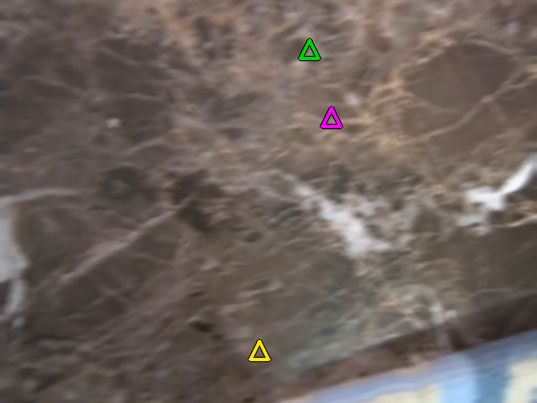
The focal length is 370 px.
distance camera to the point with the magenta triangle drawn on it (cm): 10
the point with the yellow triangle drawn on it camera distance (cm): 9
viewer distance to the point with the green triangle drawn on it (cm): 10
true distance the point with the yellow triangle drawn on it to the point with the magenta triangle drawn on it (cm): 6
